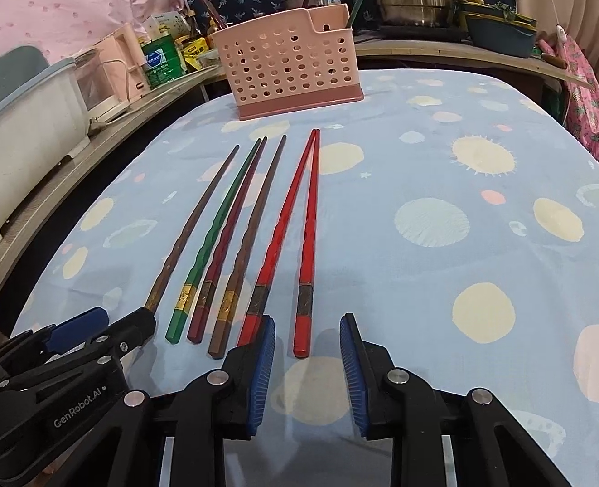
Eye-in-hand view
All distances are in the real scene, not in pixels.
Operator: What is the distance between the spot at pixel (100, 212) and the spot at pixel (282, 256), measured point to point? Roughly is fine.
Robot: around 0.30 m
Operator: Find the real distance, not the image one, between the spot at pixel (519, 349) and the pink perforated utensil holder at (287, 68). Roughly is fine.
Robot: around 0.39 m
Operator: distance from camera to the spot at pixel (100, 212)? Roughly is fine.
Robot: around 0.31 m
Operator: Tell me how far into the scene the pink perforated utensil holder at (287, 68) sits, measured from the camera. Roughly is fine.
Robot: around 0.33 m
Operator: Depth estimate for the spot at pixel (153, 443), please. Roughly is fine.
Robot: around 0.06 m
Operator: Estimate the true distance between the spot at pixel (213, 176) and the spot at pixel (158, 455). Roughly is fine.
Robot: around 0.26 m
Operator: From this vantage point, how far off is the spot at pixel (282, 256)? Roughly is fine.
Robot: around 0.18 m
